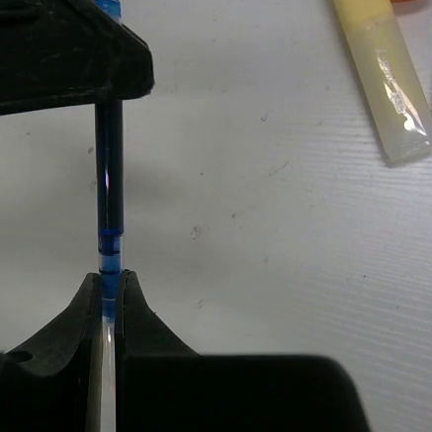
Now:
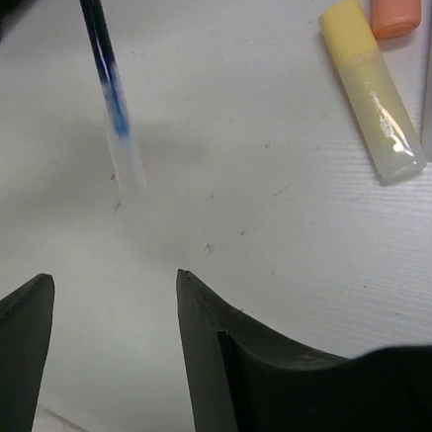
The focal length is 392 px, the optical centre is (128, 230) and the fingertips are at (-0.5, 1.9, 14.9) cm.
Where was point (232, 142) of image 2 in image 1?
[224, 115]
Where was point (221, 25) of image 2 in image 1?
out of view
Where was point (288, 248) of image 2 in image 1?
[282, 233]
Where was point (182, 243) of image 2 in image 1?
[167, 225]
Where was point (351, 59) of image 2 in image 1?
[361, 24]
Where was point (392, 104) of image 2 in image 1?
[405, 76]
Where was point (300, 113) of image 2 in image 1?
[300, 84]
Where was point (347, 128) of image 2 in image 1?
[352, 101]
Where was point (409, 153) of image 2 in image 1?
[422, 132]
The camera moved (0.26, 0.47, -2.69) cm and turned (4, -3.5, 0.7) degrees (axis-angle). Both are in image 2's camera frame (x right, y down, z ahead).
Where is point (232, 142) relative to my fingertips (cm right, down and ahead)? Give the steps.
Match in image 1: (224, 115)
Lens distortion: small
Corrected for the turn = (224, 115) rotated by (-4, 3.5, -0.7) degrees = (247, 141)
Parallax in x = 247 - 232 = 15 px
Pixels from centre = 247 - 128 = 119 px
Depth = (focal length · move right - pixels from centre · move ahead) / parallax = (392 · 0.26 - 119 · (-2.69)) / 15 = (101.92 - (-320.11)) / 15 = 422.03 / 15 = 28.1 cm
Right of the camera = (x - centre x) · depth / focal length = (232 - 128) · 28.1 / 392 = 7.5 cm
Down from the camera = (y - centre y) · depth / focal length = (142 - 230) · 28.1 / 392 = -6.3 cm
From the fingertips = (right, down, depth) - fingertips = (7.5, -6.3, 28.1) - (-0.5, 1.9, 14.9) = (8.0, -8.2, 13.2) cm
If I closed now, would that point be between the fingertips? no
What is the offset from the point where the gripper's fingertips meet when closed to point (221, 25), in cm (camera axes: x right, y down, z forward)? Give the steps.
Match in image 1: out of view, so can't triangulate
Estimated depth ≈ 30.5 cm
Right of the camera ≈ 7.4 cm
Down from the camera ≈ -16.1 cm
From the fingertips = (right, down, depth) - fingertips = (7.4, -16.1, 30.5) - (-0.5, 1.9, 14.9) = (7.9, -18.0, 15.6) cm
If I closed now, would that point be between the fingertips? no
